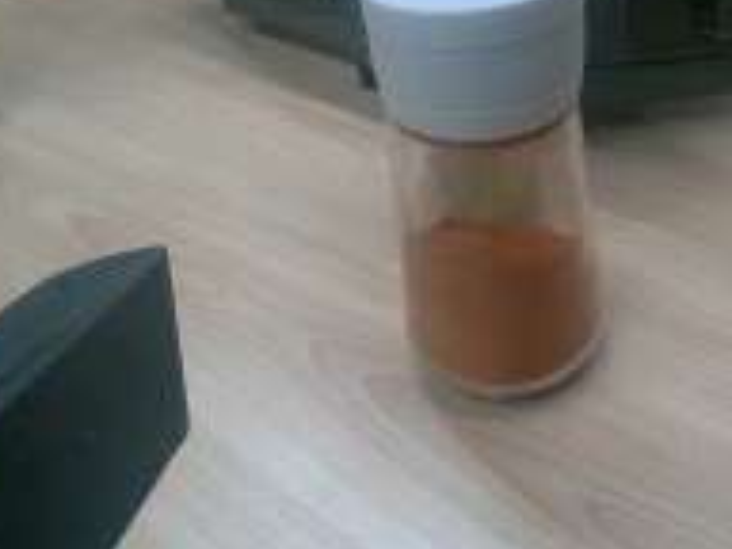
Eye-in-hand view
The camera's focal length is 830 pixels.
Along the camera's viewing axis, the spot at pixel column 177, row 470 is 303 mm out.
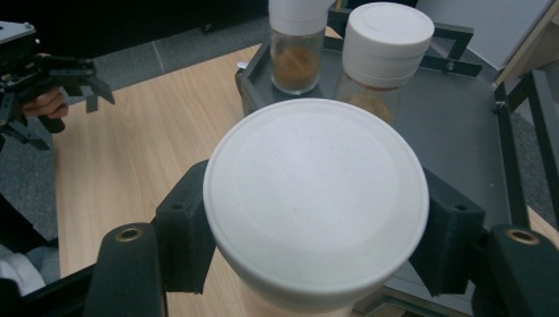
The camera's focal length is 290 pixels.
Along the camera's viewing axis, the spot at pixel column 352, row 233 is 71 mm out.
